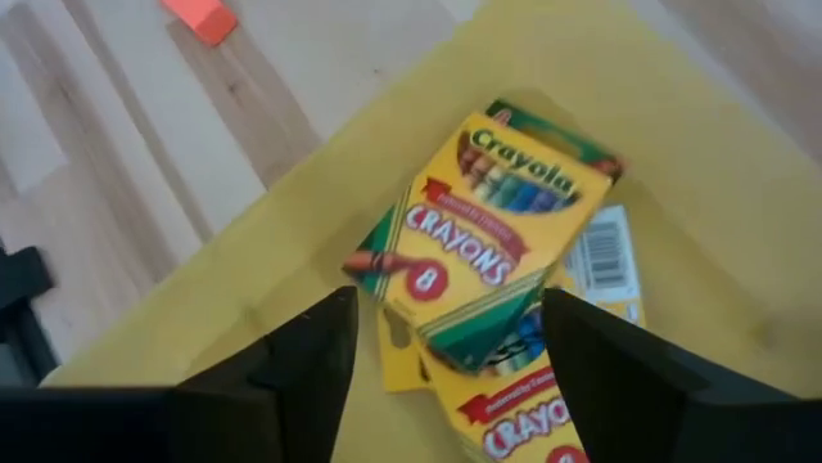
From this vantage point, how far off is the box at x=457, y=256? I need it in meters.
The camera is 0.17 meters from the box at x=457, y=256.

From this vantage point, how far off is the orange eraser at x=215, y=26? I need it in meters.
The camera is 0.23 meters from the orange eraser at x=215, y=26.

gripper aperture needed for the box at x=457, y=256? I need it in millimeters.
94 millimeters, roughly.

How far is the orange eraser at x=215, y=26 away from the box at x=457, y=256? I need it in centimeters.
Somewhere around 19 centimeters.

